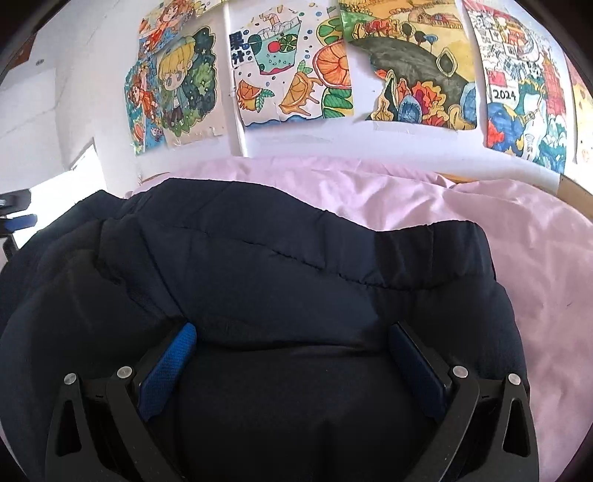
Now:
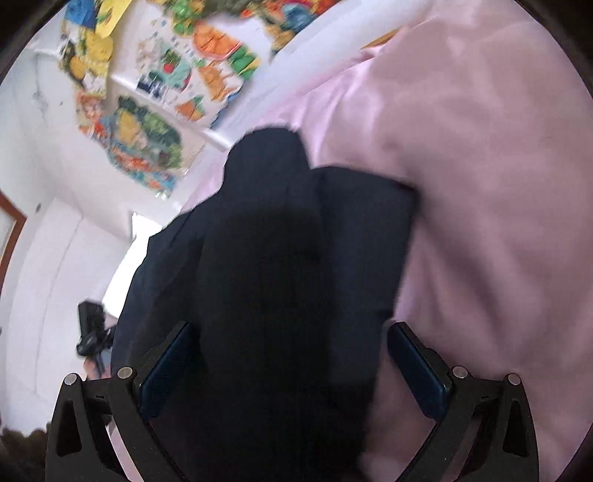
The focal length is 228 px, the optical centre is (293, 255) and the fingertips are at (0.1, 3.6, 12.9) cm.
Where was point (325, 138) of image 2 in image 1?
[399, 224]
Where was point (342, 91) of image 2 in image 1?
[426, 198]
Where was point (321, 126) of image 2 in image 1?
[401, 213]
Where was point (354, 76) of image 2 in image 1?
[437, 194]
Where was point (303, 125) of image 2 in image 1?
[378, 200]
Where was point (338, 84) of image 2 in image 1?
[421, 190]
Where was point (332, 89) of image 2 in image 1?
[414, 190]
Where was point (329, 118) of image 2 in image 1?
[409, 212]
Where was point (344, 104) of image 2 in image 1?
[431, 213]
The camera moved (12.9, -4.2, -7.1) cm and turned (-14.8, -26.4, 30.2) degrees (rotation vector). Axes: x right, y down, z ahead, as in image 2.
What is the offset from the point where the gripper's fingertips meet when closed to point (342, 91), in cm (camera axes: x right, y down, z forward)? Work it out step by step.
In image 1: (426, 198)
Lens distortion: too large to triangulate
Depth ≈ 20.3 cm
Right of the camera ≈ 5.5 cm
Down from the camera ≈ -18.6 cm
From the fingertips = (right, down, depth) - fingertips = (5.5, -18.6, 20.3) - (0.1, 3.6, 12.9) = (5.4, -22.2, 7.4) cm
Between the fingers? no
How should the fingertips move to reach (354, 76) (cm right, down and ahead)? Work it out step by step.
In image 1: (437, 194)
Lens distortion: too large to triangulate
Depth ≈ 19.6 cm
Right of the camera ≈ 7.2 cm
Down from the camera ≈ -20.9 cm
From the fingertips = (right, down, depth) - fingertips = (7.2, -20.9, 19.6) - (0.1, 3.6, 12.9) = (7.1, -24.5, 6.7) cm
Between the fingers? no
